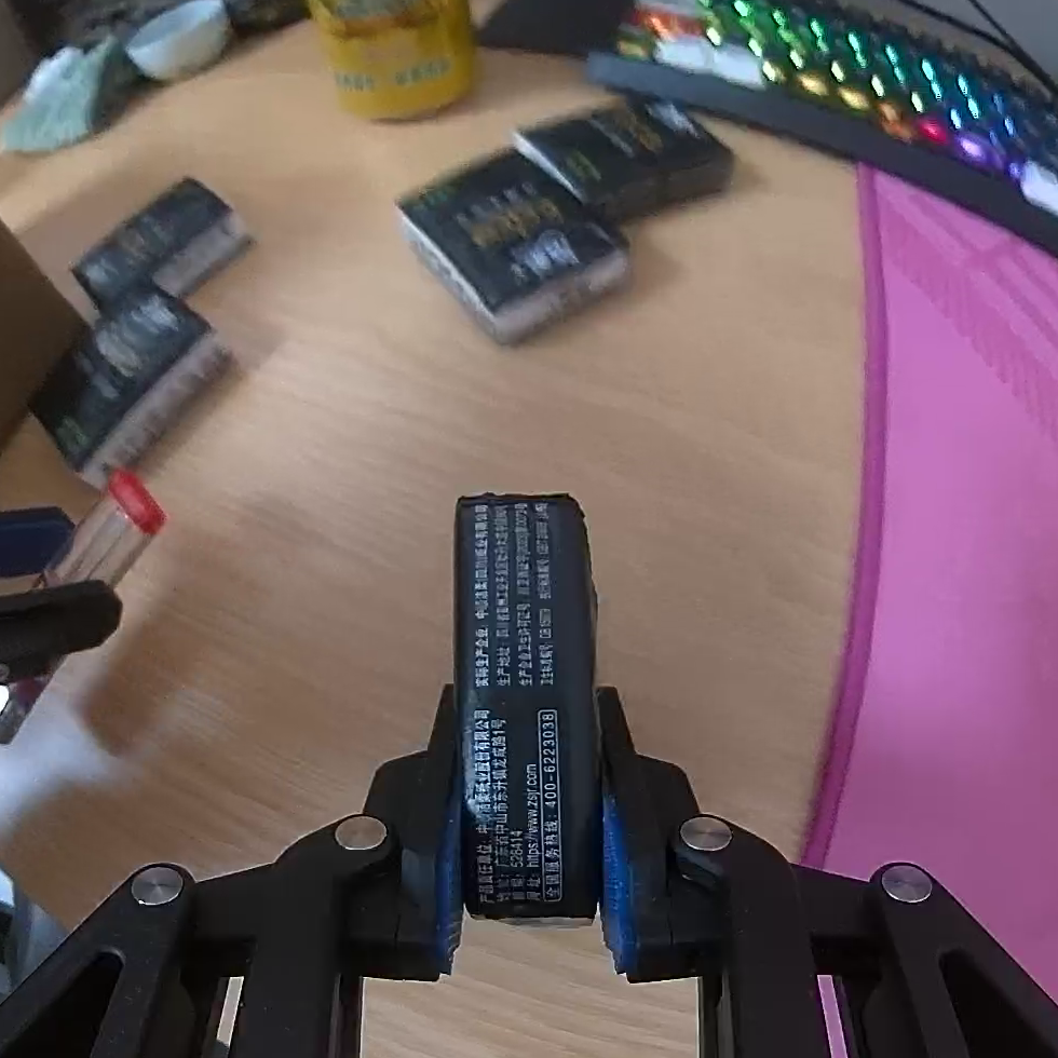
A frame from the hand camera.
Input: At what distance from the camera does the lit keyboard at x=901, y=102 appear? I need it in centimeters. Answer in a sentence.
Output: The lit keyboard at x=901, y=102 is at a depth of 19.3 centimeters.
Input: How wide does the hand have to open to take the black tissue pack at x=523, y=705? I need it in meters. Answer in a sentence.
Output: The true width of the black tissue pack at x=523, y=705 is 0.021 meters.
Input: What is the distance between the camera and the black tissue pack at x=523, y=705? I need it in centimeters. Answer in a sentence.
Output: The black tissue pack at x=523, y=705 lies at roughly 9.6 centimeters from the camera.
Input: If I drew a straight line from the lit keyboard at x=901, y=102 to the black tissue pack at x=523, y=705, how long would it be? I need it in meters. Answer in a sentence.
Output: The 3D distance between the lit keyboard at x=901, y=102 and the black tissue pack at x=523, y=705 comes to 0.302 meters.
